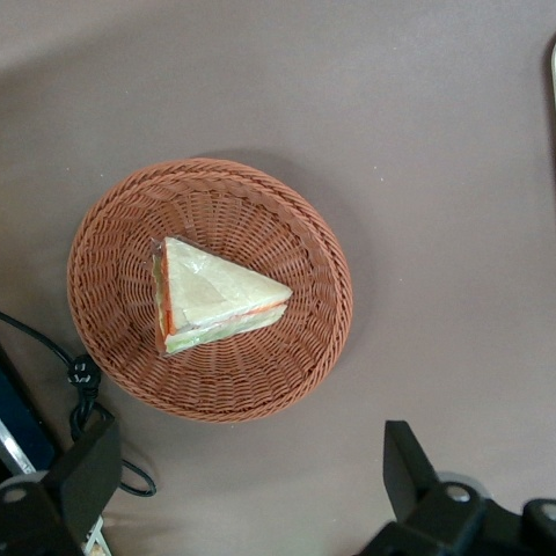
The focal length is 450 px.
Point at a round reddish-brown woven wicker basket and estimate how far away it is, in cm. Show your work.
Position in the image: (102, 232)
Opposite edges: (109, 190), (310, 391)
Size in pixels = sqrt((310 - 109)^2 + (391 - 190)^2) = 284 px
Physical size: about 29.1 cm
Distance = focal length * physical size / size in pixels = 450 * 29.1 / 284 = 46.1 cm
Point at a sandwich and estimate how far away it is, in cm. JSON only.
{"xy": [214, 295], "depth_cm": 42.3}
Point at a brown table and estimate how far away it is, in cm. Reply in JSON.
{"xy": [424, 174], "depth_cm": 46.0}
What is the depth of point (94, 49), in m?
0.426
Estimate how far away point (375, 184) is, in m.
0.465
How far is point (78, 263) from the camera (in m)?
0.447
